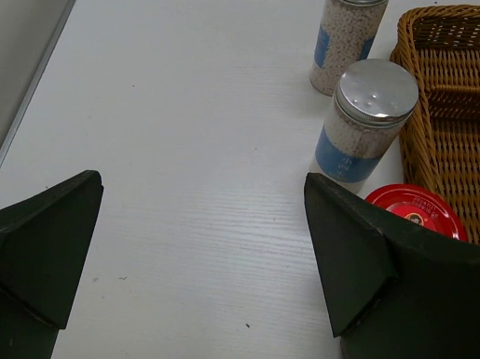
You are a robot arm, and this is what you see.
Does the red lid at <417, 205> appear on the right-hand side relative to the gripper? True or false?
True
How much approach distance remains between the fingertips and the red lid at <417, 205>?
Approx. 36 mm
